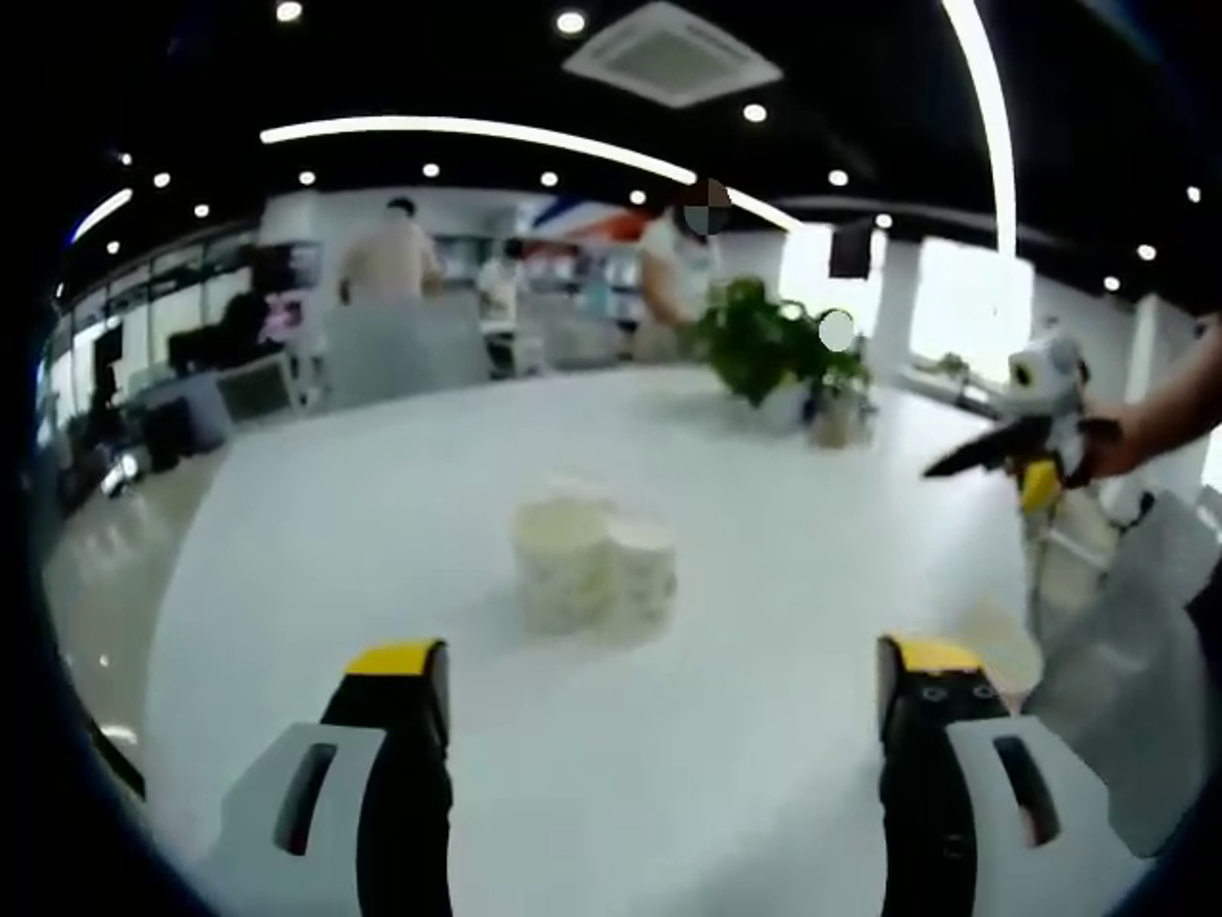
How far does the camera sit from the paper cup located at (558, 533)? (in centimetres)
27.9 centimetres
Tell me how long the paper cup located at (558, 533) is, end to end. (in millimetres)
105 millimetres
